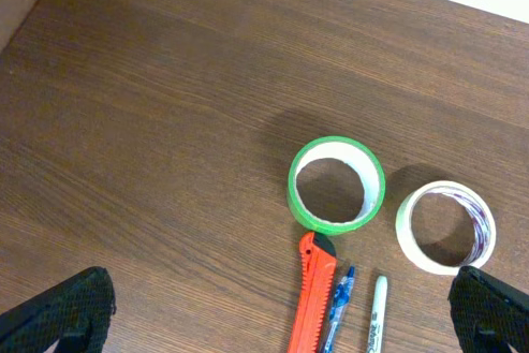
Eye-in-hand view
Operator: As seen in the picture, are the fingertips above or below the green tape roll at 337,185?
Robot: The fingertips appear below the green tape roll at 337,185 in the picture.
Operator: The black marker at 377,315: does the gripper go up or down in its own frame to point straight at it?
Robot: To aim directly at the black marker at 377,315, the end effector must shift, in its own frame, down.
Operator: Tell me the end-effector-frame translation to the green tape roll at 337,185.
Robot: Measured from the fingertips in the gripper's own frame, the green tape roll at 337,185 lies 2.2 inches to the right, 4.5 inches down and 10.0 inches forward.
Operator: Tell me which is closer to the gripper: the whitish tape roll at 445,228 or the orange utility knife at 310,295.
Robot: Out of the whitish tape roll at 445,228 and the orange utility knife at 310,295, the TCP is closer to the orange utility knife.
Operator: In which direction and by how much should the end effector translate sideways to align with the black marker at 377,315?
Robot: The side offset from the fingertips to the black marker at 377,315 works out to 3.4 inches to the right.
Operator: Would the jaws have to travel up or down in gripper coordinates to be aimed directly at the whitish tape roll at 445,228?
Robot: In the gripper frame, pointing straight at the whitish tape roll at 445,228 requires the gripper to move down.
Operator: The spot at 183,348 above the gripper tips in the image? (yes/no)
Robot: No.
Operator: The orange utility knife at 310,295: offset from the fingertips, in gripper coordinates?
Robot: In the gripper frame, the offset from the fingertips to the orange utility knife at 310,295 is 1.0 inches to the right, 7.2 inches down and 6.5 inches forward.
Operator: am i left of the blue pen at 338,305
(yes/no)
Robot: yes
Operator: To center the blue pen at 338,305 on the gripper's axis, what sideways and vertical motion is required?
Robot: The alignment correction needed for the blue pen at 338,305 in gripper coordinates is 2.0 inches to the right and 7.6 inches down.
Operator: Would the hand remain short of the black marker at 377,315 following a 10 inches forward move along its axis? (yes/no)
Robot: no
